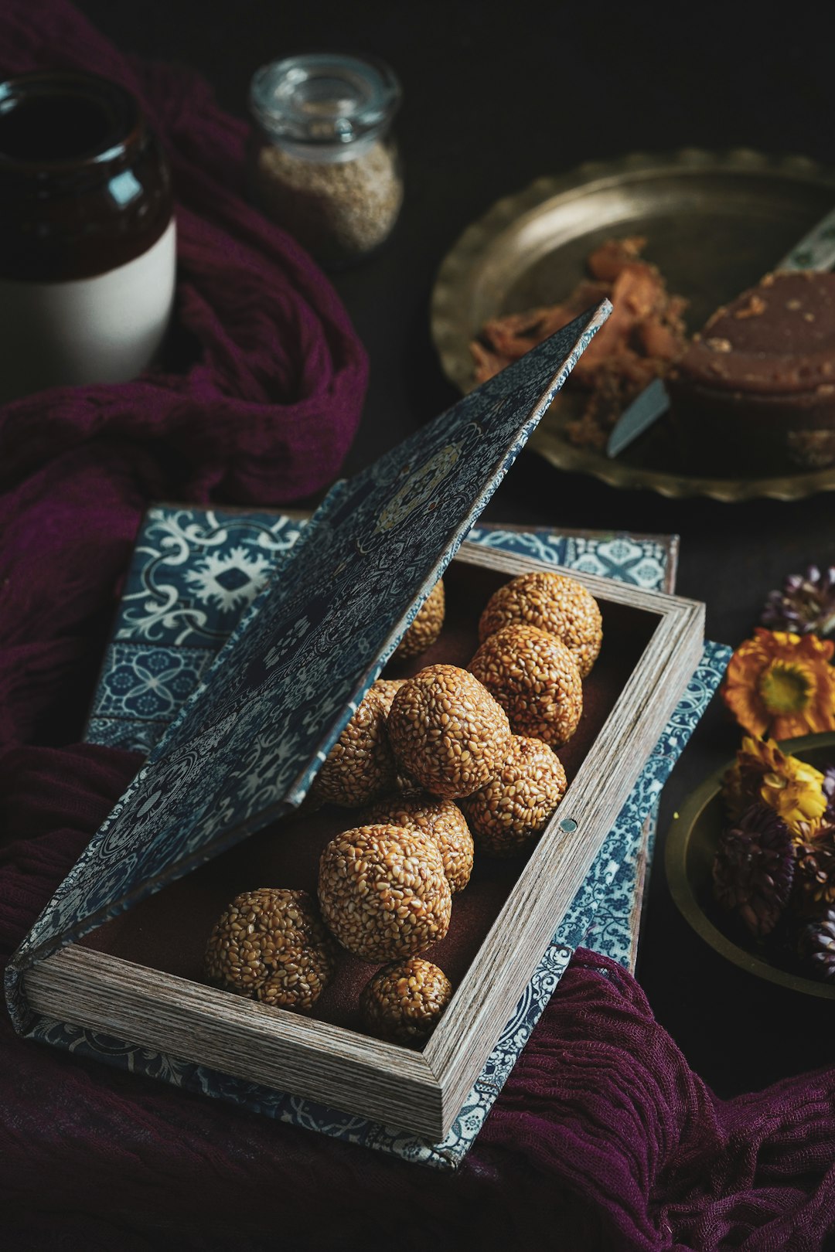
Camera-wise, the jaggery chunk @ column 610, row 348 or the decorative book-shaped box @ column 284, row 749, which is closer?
That's the decorative book-shaped box.

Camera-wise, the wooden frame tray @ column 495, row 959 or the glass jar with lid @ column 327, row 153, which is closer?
That's the wooden frame tray.

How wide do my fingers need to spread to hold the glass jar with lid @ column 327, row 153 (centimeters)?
Around 6.0 cm across.

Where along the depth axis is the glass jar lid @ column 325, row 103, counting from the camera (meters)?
It's roughly 0.936 m from the lens.

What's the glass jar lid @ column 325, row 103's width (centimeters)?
Just about 6.3 cm.

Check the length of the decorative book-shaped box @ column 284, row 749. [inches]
About 9.8 in.

